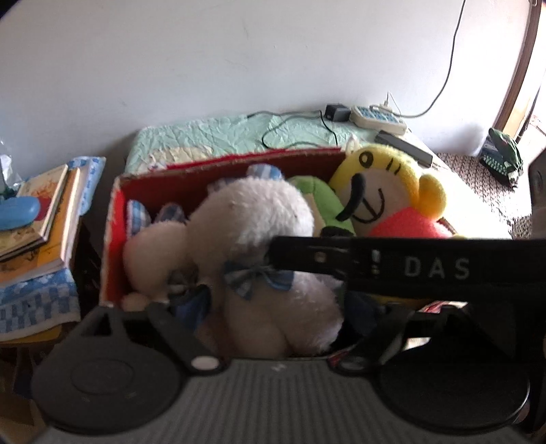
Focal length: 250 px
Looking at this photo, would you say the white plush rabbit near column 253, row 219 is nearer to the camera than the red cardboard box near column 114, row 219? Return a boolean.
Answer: true
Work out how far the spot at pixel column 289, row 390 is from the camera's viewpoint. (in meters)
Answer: around 0.051 meters
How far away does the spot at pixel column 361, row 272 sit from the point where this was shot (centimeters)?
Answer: around 8.5 centimeters
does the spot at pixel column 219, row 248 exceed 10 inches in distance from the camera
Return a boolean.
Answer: false
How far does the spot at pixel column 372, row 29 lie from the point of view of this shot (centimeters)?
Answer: around 51.4 centimeters
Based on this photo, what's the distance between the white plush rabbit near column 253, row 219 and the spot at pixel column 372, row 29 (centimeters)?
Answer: around 71.6 centimeters
